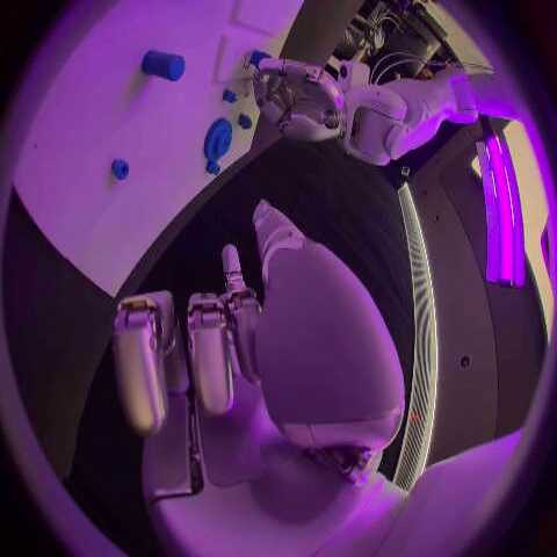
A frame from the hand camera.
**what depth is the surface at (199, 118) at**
0.150 meters

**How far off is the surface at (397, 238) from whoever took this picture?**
1.352 meters

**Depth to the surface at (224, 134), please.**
0.203 meters

